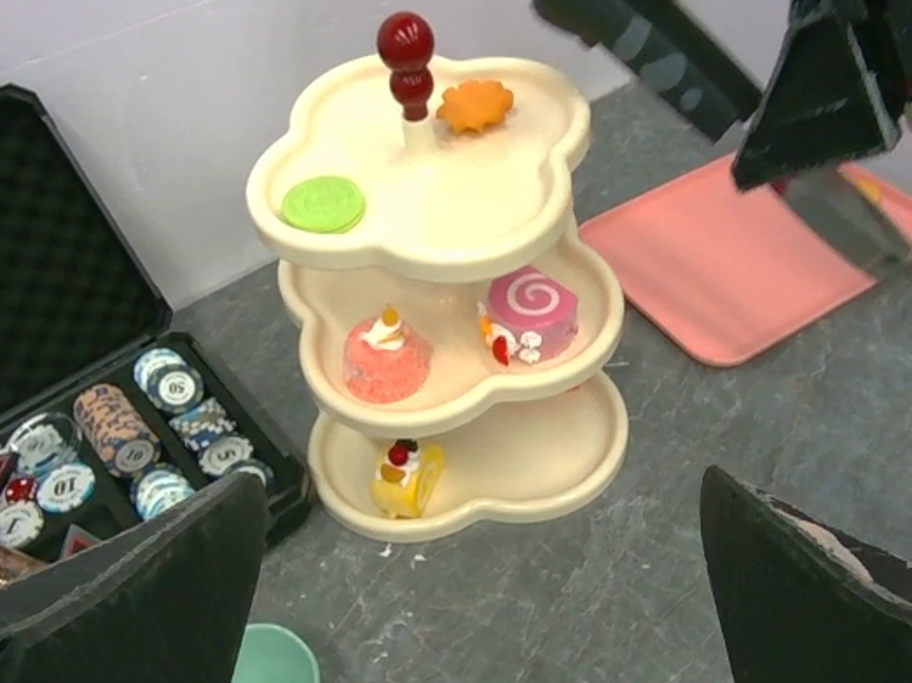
Width across the pink swirl roll, please. (Unit: m) Just the number. 0.060
check: width of the green disc < 0.02 metres? No
I want to know how far the green disc is from the camera. (Unit: m) Just the number. 0.407
Give me the depth of the pink swirl roll. (Unit: m) Just the number. 0.471
Need depth of the pink tray from the camera. (Unit: m) Just the number. 0.693
